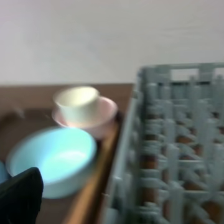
- Advance the TCP 40 centimeters along its approach direction: would it remain short of the light-blue bowl located at (x=52, y=158)?
- No.
- For alignment with the light-blue bowl located at (x=52, y=158), is a left correction of the hand required?
- Yes.
